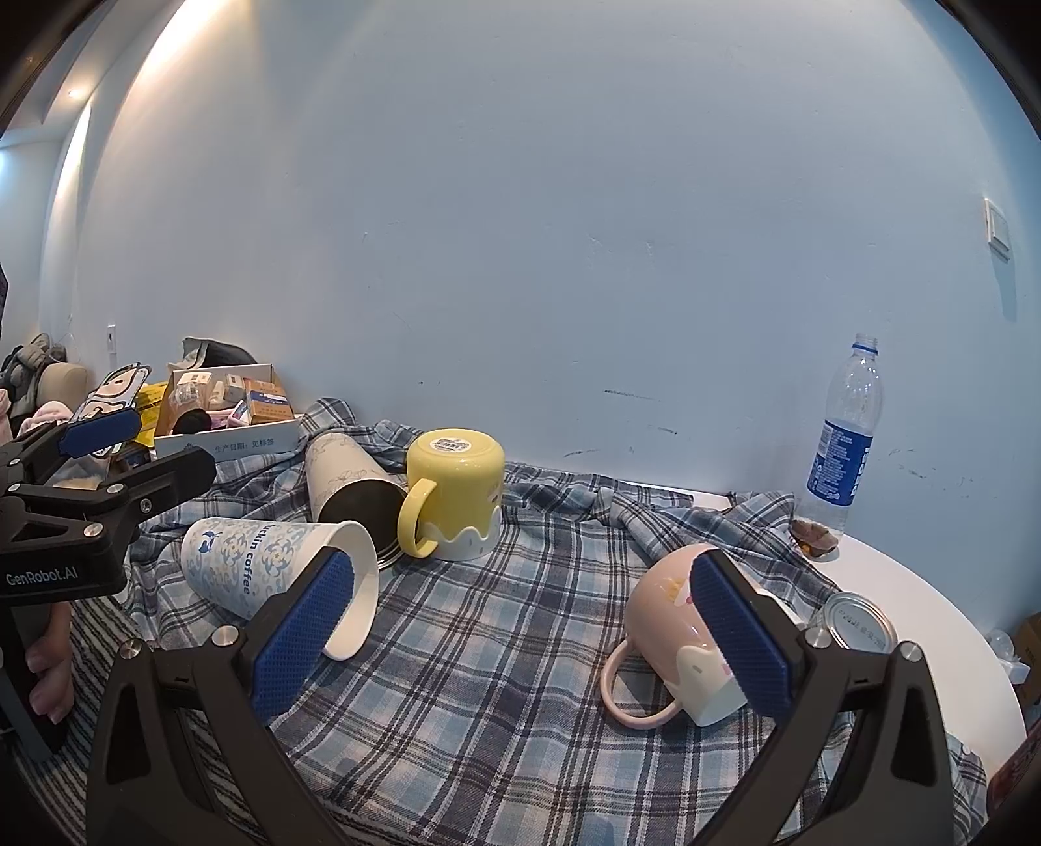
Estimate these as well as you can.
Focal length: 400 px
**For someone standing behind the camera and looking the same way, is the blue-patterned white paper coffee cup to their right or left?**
left

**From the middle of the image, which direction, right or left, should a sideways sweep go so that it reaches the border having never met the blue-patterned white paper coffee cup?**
right

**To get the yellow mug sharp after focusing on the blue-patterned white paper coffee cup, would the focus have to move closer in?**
no

